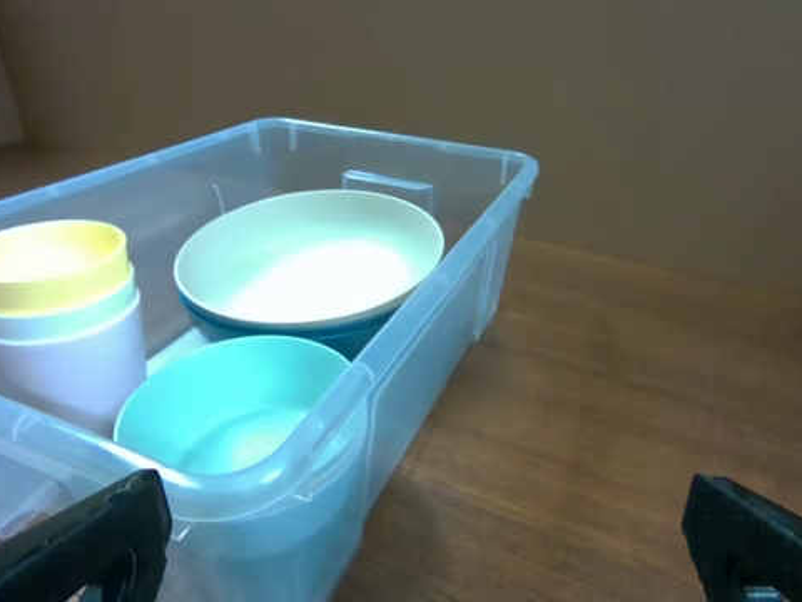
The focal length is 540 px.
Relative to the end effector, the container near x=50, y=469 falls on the left.
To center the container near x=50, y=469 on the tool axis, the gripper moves 128 mm left and 53 mm down.
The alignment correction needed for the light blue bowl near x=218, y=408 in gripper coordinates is 126 mm left and 110 mm down.
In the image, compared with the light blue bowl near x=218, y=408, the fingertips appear lower.
